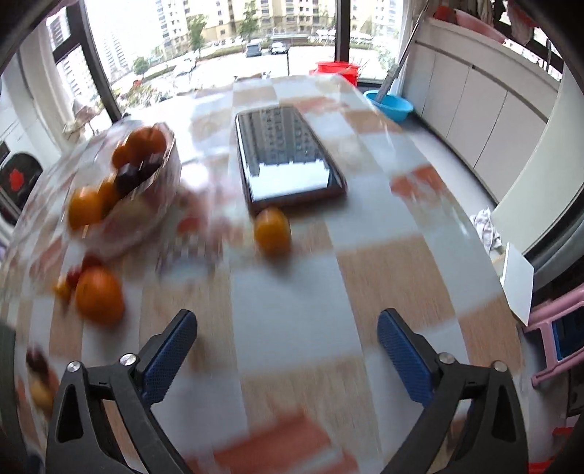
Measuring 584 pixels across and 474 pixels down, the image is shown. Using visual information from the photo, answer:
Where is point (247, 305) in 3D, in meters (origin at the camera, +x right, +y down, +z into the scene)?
(-0.023, 0.033, 0.127)

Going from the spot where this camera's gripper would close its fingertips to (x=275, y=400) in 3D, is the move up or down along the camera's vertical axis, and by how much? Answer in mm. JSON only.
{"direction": "down", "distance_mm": 43}

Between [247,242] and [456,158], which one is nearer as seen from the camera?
[247,242]

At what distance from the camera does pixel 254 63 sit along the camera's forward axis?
1740mm

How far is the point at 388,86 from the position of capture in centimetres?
110.2

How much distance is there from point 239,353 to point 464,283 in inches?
6.04

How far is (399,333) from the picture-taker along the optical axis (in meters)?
0.085

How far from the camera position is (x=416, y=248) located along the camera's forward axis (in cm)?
13.7

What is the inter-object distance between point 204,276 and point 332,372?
0.097 meters

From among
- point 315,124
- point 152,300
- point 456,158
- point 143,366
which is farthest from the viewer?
point 456,158

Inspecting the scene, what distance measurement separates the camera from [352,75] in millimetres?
1047

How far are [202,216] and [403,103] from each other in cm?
173.4

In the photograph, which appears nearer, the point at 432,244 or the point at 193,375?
the point at 193,375

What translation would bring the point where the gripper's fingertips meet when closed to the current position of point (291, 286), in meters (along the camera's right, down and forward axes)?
(0.002, -0.015, 0.003)

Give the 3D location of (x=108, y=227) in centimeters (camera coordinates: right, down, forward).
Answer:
(-12.9, -1.6, 12.5)

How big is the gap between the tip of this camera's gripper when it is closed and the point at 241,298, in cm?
2.9

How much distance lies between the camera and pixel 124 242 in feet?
0.481

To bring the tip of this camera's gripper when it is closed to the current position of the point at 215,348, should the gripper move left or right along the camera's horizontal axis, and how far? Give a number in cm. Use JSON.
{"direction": "left", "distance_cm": 4.1}

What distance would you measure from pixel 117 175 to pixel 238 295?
0.143 m

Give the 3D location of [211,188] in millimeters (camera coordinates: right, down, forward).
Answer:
(-64, -52, 181)

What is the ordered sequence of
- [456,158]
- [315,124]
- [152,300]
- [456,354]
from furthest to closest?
[456,158] → [315,124] → [152,300] → [456,354]

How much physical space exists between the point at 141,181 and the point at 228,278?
0.106 meters

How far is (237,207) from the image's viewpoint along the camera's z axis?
0.167 m

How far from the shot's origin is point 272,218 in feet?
0.439

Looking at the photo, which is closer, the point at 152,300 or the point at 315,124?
the point at 152,300

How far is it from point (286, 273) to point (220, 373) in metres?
0.072

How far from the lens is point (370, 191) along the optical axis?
0.167 metres
